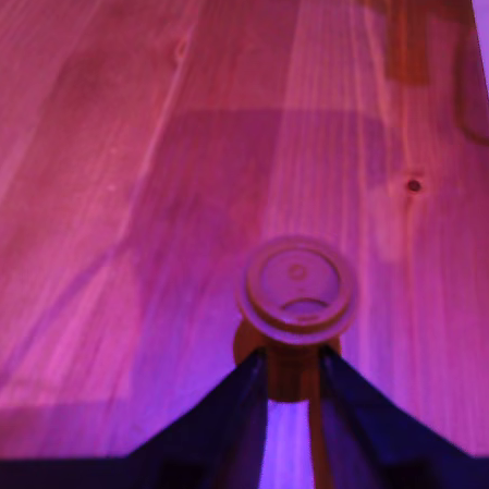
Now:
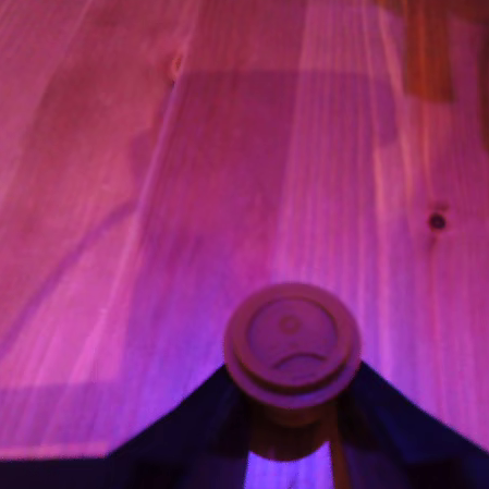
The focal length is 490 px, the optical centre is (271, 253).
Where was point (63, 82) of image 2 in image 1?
[77, 62]
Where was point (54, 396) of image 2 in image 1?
[64, 321]
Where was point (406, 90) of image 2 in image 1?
[388, 77]
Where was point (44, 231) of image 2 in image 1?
[57, 185]
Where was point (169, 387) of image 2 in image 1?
[168, 316]
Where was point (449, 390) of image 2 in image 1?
[421, 324]
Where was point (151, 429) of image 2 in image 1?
on the gripper
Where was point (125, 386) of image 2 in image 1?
[128, 314]
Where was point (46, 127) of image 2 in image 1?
[61, 99]
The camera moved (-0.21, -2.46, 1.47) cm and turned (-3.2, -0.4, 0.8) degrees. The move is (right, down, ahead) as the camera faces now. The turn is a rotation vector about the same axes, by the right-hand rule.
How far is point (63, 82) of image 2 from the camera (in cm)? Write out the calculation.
In image 1: (77, 62)
Lens distortion: small
With the camera's turn undone = (77, 62) rotated by (3.2, 0.4, -0.8) degrees = (74, 33)
Disparity in y = 33 - 82 = -49 px
Pixels from centre = 33 - 253 = -220 px
Depth = (focal length * move down - pixels from centre * move ahead) / disparity = (490 * (-2.46) - (-220) * 1.47) / (-49) = (-1205.4 - (-323.4)) / (-49) = -882 / (-49) = 18.0 cm
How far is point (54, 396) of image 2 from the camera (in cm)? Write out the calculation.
In image 1: (64, 321)
Lens distortion: small
With the camera's turn undone = (64, 321) rotated by (3.2, 0.4, -0.8) degrees = (70, 296)
Disparity in y = 296 - 396 = -100 px
Pixels from centre = 296 - 253 = 43 px
Depth = (focal length * move down - pixels from centre * move ahead) / disparity = (490 * (-2.46) - 43 * 1.47) / (-100) = (-1205.4 - 63.21) / (-100) = -1268.61 / (-100) = 12.7 cm
